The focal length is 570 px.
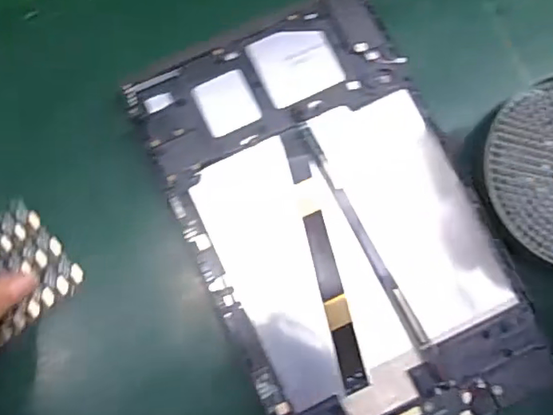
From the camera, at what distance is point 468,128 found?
0.32 m

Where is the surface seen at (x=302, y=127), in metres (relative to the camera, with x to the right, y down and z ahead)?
(0.014, -0.044, 0.312)

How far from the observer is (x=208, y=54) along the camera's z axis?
1.042 ft

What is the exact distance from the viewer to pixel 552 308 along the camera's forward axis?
0.31 meters

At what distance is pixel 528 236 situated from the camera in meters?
0.33

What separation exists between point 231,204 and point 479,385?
0.16 meters

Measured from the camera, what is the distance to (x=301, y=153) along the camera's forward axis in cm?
31.1

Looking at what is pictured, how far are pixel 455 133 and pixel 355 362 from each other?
0.448ft

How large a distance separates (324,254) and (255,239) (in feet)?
0.12

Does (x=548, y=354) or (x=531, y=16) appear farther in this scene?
(x=531, y=16)

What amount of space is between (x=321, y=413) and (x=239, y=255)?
0.302 feet

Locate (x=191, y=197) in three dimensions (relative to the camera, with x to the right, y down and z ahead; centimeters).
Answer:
(-4.6, -0.5, 30.3)

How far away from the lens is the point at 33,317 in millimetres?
311

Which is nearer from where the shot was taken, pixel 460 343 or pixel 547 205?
pixel 460 343

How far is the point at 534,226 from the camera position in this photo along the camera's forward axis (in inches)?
12.97

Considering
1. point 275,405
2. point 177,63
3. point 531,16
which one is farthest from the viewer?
point 531,16

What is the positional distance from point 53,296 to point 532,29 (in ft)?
1.07

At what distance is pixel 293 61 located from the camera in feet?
1.05

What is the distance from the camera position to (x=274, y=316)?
0.30 meters

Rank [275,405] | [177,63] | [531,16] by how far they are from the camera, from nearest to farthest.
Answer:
[275,405] → [177,63] → [531,16]

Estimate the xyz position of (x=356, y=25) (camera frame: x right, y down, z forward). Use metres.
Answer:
(0.044, -0.101, 0.321)

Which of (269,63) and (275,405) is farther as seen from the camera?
(269,63)

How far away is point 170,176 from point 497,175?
188mm
